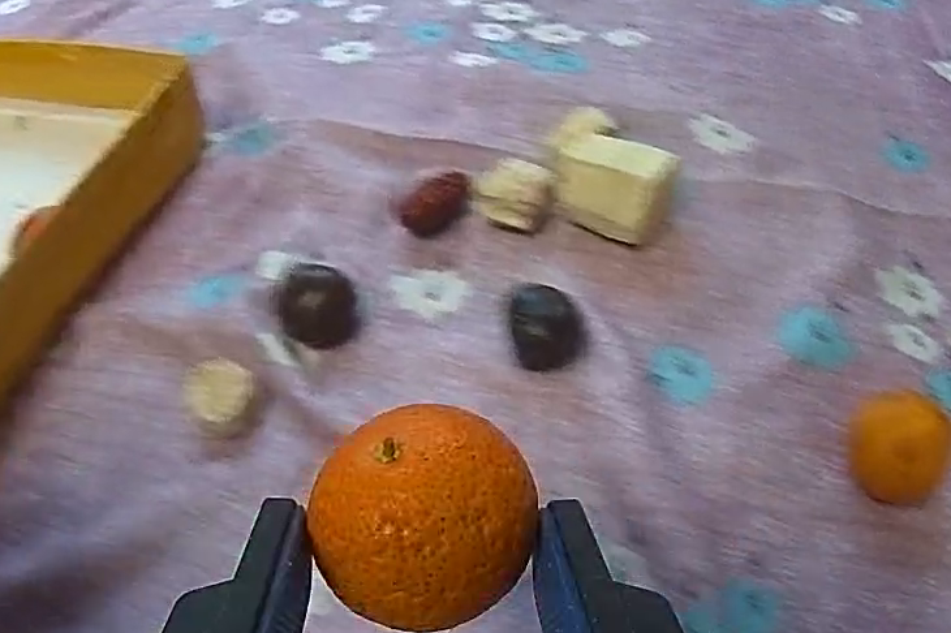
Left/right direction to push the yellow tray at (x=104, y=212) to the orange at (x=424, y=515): right.
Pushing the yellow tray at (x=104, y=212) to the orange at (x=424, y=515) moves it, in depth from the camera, closer
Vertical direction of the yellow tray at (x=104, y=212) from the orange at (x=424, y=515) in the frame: up
